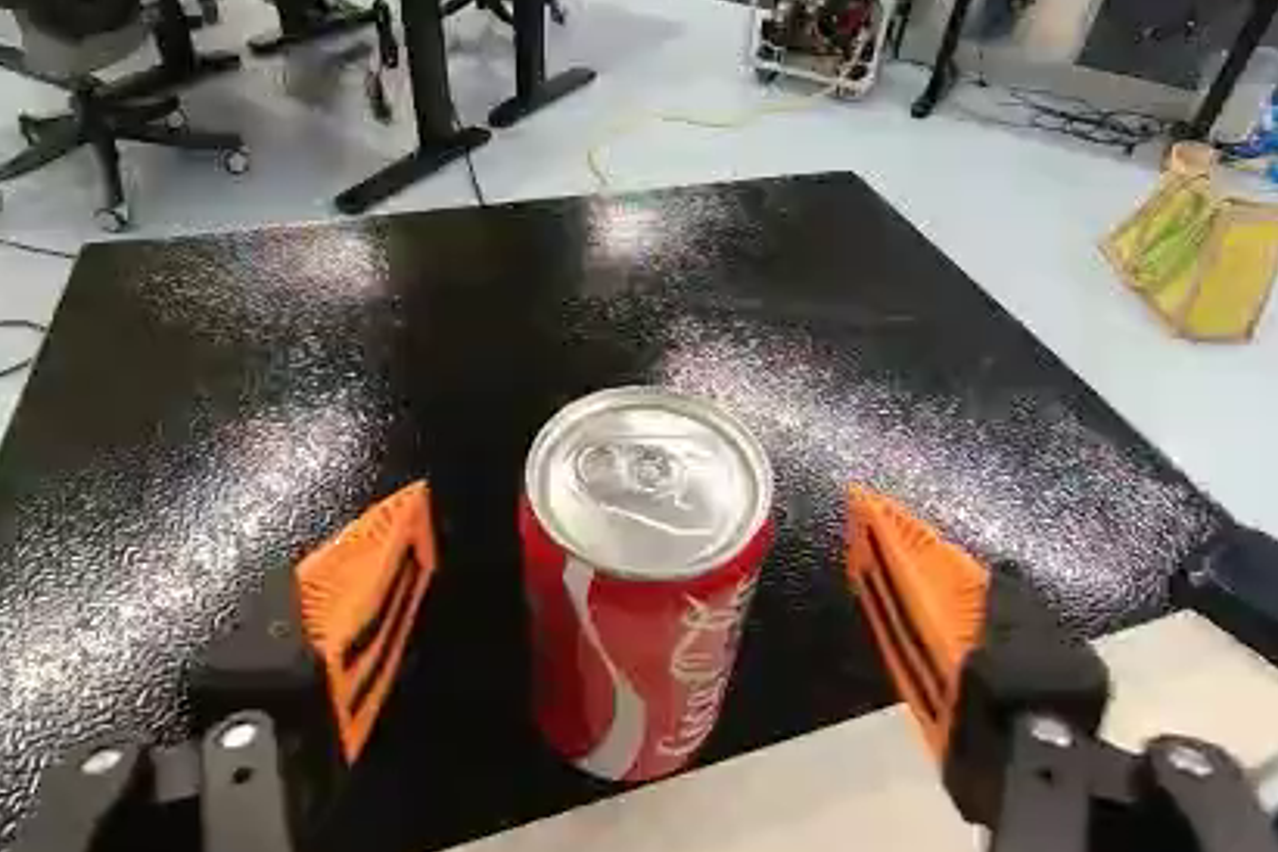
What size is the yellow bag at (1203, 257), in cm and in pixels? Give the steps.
Physical size ≈ 41.2 cm
Edge pixels: (1117, 229), (1273, 281)
Size in pixels = √((1273 - 1117)² + (281 - 229)²) = 164 px
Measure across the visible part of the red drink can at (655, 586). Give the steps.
Physical size ≈ 5.0 cm
Edge pixels: (527, 586), (754, 586)
Size in pixels = 754 - 527 = 227 px
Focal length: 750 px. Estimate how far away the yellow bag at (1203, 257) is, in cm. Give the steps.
Distance from the camera = focal length · physical size / size in pixels = 750 · 41.2 / 164 = 188.4 cm
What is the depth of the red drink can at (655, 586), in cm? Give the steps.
Distance from the camera = focal length · physical size / size in pixels = 750 · 5.0 / 227 = 16.5 cm
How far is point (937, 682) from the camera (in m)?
0.14
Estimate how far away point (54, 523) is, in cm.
26.1
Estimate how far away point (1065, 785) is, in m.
0.11
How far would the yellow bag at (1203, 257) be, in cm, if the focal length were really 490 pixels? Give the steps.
Distance from the camera = focal length · physical size / size in pixels = 490 · 41.2 / 164 = 123.1 cm
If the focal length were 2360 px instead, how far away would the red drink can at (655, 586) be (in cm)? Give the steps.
Distance from the camera = focal length · physical size / size in pixels = 2360 · 5.0 / 227 = 52.0 cm
